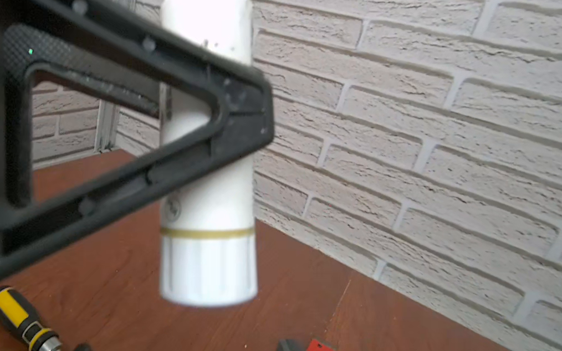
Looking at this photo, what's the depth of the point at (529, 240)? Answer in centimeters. Around 60 cm.
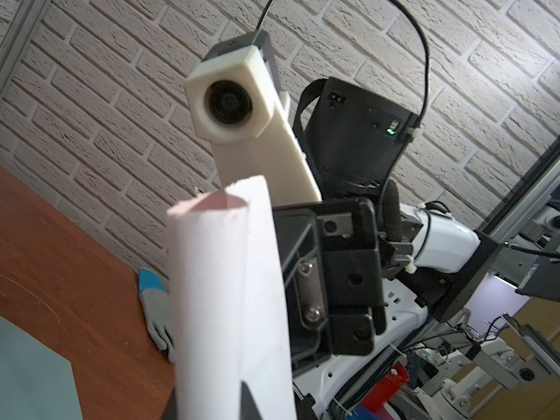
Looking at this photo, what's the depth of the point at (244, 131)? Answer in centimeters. Around 16 cm.
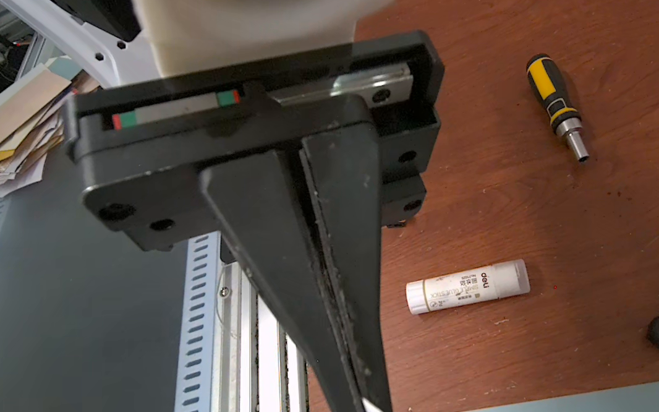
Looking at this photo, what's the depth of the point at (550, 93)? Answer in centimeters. Around 36 cm.
